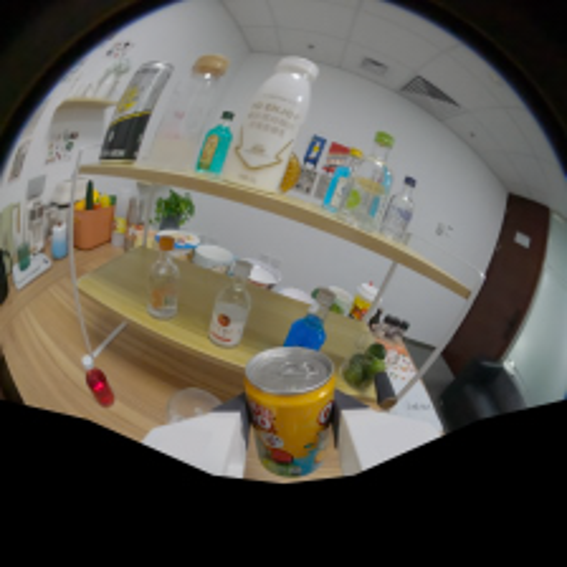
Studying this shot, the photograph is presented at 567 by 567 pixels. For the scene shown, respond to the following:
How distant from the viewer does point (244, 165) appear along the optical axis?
0.156 meters

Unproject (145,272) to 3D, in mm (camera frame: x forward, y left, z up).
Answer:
(310, 225, 21)

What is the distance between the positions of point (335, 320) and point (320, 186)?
169.6cm

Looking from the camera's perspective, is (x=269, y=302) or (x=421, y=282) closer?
(x=269, y=302)

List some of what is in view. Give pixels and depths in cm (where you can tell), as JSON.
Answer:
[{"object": "red label", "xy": [229, 315], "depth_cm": 21.6}, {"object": "counter", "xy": [44, 355]}, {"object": "dark tall container", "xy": [132, 115]}, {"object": "teal bottle", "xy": [216, 143], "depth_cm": 24.1}, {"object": "yellow beverage can", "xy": [289, 411], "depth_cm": 8.7}, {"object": "blue bottle", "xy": [305, 332], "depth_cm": 22.2}]

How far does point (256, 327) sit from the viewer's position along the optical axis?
0.292 meters

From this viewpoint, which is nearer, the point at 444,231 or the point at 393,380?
the point at 393,380

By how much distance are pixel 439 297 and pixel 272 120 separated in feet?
8.852

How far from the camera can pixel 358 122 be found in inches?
59.08

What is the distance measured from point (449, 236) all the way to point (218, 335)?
2.497 m

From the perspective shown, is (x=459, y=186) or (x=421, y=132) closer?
(x=421, y=132)

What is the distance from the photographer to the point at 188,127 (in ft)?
0.496

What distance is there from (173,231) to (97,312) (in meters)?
0.372

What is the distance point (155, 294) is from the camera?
8.53 inches

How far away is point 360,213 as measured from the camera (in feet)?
0.544

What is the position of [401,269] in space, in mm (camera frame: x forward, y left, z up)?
(2026, -1195, 158)

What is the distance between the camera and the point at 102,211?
1.716 ft

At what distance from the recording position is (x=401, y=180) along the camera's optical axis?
5.514ft
